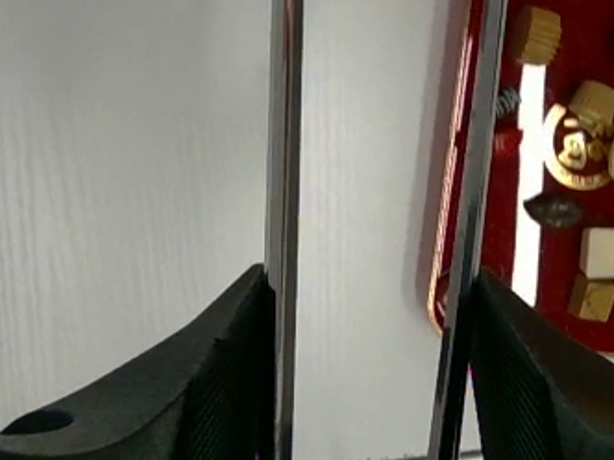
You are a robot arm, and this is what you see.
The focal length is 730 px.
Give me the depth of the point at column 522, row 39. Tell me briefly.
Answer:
About 34.8 cm from the camera.
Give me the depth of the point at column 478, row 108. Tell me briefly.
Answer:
About 36.6 cm from the camera.
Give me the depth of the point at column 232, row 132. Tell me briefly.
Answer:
About 36.7 cm from the camera.
